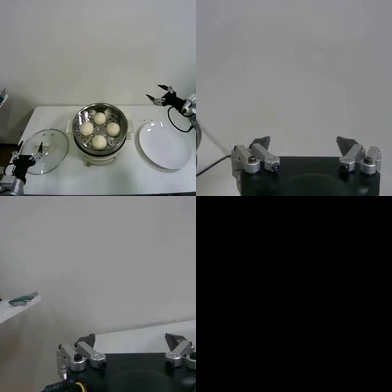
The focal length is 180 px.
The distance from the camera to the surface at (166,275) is 60 cm.
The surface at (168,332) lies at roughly 56 cm from the camera.
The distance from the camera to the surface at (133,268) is 62 cm.
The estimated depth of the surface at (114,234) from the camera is 60 cm.
